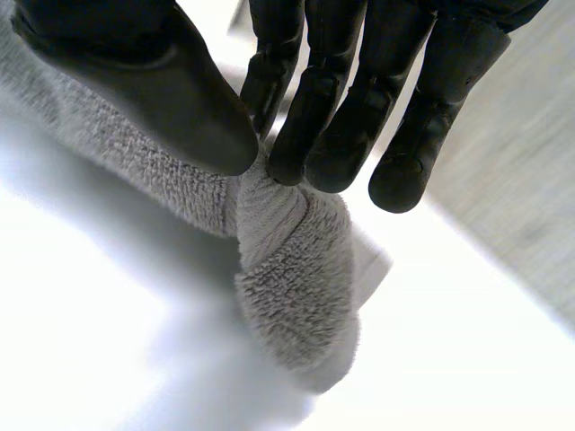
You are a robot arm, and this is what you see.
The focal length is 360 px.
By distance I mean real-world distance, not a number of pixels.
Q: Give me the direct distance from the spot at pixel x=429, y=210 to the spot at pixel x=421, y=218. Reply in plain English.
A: Measured in 3D, the distance from the spot at pixel x=429, y=210 to the spot at pixel x=421, y=218 is 3.9 centimetres.
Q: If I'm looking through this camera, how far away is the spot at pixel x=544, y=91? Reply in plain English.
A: The spot at pixel x=544, y=91 sits 47.6 centimetres from the camera.
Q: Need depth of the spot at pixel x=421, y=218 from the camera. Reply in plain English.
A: The range from the camera to the spot at pixel x=421, y=218 is 54.7 centimetres.
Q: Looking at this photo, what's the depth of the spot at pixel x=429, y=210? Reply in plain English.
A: The z-distance from the camera to the spot at pixel x=429, y=210 is 57.6 centimetres.
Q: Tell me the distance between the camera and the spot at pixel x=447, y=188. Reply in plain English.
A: Measured from the camera, the spot at pixel x=447, y=188 is 57.7 centimetres away.
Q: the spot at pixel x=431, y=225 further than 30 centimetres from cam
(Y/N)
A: Y
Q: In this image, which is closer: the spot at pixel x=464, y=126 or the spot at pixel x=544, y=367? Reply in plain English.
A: Weighing the spot at pixel x=464, y=126 against the spot at pixel x=544, y=367 for camera distance, the nearer is the spot at pixel x=544, y=367.
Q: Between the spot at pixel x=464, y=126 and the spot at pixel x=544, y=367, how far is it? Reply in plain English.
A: The Euclidean distance from the spot at pixel x=544, y=367 to the spot at pixel x=464, y=126 measures 34.8 centimetres.
